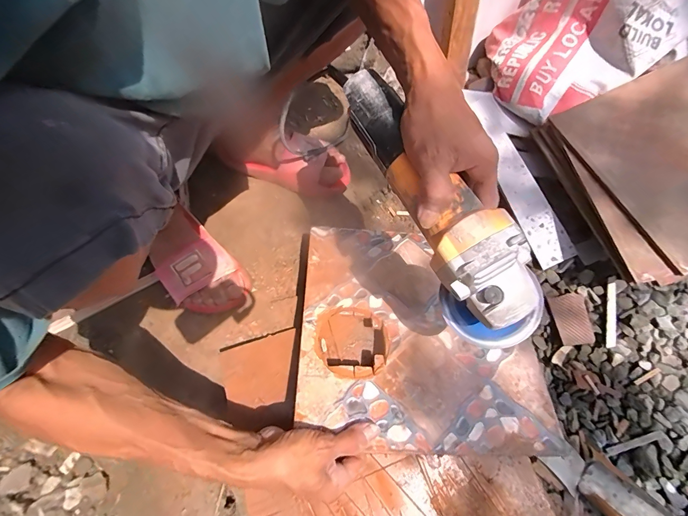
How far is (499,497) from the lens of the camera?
0.386 meters

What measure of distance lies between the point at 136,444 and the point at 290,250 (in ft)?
1.089

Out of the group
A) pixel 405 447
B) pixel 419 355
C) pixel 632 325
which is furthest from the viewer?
pixel 632 325

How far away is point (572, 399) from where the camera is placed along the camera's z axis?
0.513m

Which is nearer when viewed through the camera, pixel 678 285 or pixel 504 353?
pixel 504 353

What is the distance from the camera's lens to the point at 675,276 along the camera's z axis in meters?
0.455

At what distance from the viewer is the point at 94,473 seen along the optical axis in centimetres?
45.8

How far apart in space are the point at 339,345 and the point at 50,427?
0.949ft

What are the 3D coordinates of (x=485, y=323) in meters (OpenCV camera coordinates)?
(0.122, 0.056, 0.284)

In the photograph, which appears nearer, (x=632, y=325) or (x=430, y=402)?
(x=430, y=402)

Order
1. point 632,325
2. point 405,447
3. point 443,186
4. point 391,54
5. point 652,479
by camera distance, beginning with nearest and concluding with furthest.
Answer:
point 443,186 < point 391,54 < point 405,447 < point 652,479 < point 632,325

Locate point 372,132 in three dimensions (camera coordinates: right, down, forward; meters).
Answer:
(0.027, -0.118, 0.314)

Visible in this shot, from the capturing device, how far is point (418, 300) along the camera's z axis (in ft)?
1.492

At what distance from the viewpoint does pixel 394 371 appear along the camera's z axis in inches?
15.45

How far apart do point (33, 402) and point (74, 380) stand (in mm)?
28

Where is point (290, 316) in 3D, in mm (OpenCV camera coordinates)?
(-77, 85, 477)

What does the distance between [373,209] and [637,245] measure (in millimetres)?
397

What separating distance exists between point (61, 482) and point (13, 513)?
60 millimetres

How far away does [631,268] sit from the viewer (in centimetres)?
46.5

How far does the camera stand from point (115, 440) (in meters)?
0.272

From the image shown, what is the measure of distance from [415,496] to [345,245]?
32.4cm

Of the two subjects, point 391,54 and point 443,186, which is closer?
point 443,186

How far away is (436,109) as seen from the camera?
26.6cm
